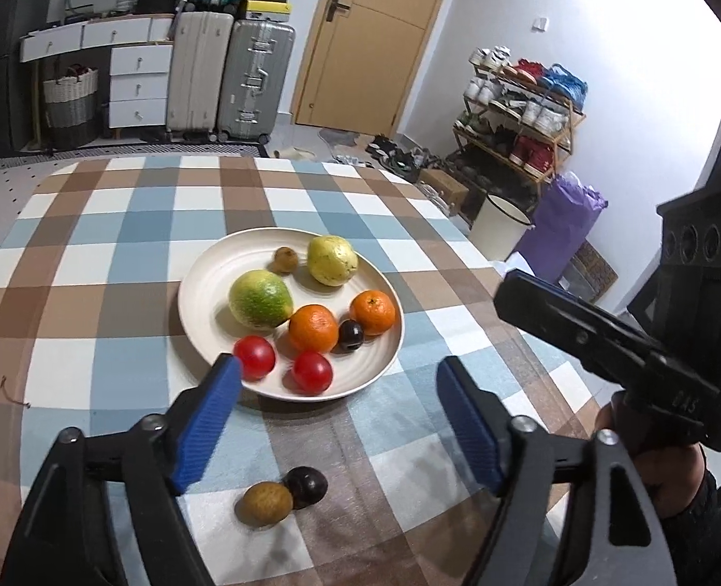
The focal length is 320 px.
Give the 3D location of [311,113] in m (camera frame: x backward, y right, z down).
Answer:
(-2.151, -0.358, -1.375)

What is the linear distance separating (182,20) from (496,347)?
1.851m

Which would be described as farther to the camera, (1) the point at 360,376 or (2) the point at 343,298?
(2) the point at 343,298

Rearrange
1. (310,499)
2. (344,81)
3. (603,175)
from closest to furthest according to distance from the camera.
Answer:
1. (310,499)
2. (603,175)
3. (344,81)

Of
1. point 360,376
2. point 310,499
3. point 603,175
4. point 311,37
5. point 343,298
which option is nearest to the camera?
point 310,499

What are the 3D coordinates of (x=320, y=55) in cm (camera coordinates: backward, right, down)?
(-180.9, -25.9, -170.2)

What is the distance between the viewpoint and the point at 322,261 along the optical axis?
11.60 inches

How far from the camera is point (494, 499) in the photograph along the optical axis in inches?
8.15

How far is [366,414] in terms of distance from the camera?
0.784 feet

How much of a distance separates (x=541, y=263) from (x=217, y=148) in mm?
1762

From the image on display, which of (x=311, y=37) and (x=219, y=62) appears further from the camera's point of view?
(x=311, y=37)

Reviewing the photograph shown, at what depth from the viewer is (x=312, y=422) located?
8.64 inches

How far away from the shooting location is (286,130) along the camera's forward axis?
1.995 metres

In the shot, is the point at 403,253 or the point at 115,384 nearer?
the point at 115,384

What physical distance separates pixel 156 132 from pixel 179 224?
1.629m

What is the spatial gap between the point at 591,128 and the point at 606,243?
582 mm

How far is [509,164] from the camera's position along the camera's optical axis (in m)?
1.388

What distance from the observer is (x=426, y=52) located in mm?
2022

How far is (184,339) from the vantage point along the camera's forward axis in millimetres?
229

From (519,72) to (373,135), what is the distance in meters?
1.531

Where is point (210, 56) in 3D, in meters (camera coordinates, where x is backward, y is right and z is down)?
(-1.172, -0.757, -1.217)

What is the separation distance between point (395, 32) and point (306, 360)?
8.601 ft

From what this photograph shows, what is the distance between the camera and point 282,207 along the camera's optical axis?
0.414m
